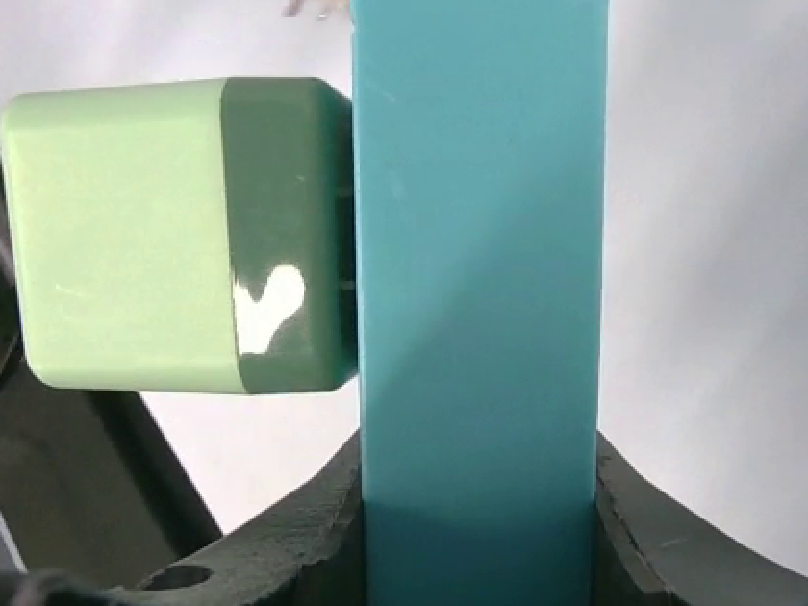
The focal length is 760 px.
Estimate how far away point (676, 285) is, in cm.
26.4
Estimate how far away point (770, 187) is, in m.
0.248
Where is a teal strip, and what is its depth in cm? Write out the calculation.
Location: (479, 16)
Edge pixels: (360, 342), (597, 342)
Apparent span = 597 − 360 = 237 px
True span ≈ 3.4 cm
Depth = focal length × true span ÷ apparent span = 760 × 3.4 ÷ 237 = 10.9 cm
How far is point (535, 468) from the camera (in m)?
0.111
